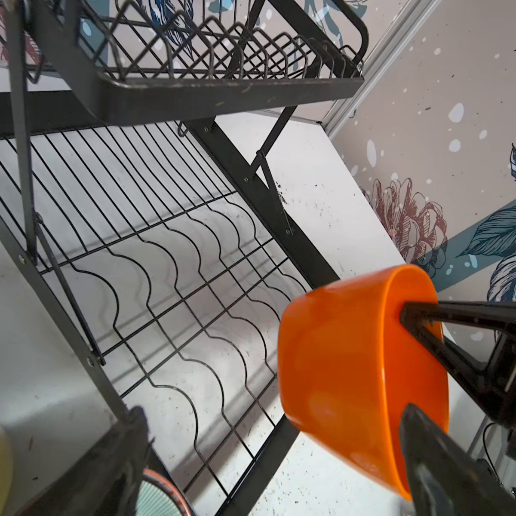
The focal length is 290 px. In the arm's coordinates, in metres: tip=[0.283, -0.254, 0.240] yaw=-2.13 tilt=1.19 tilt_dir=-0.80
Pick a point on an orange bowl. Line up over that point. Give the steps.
Orange bowl: pixel (343, 370)
Going straight down, the gripper lands at: (135, 466)
Offset right in the picture ≈ 0.072 m
Offset up in the picture ≈ 0.034 m
Picture right, in the arm's axes = (cos(yaw), sin(yaw)) = (cos(-2.13), sin(-2.13)) = (-0.531, -0.848)
Picture up, in the arm's axes = (-sin(yaw), cos(yaw)) = (0.848, -0.531)
Move = offset right × picture right + offset up × picture up = 0.072 × (-0.531, -0.848) + 0.034 × (0.848, -0.531) = (-0.009, -0.079) m
Goal = tip + move = (0.283, -0.254) + (-0.009, -0.079) = (0.274, -0.333) m
Length of the move = √((-0.009)² + (-0.079)²) = 0.080 m
Lined up before the move (within 0.02 m)? 0.080 ≥ 0.02, so no
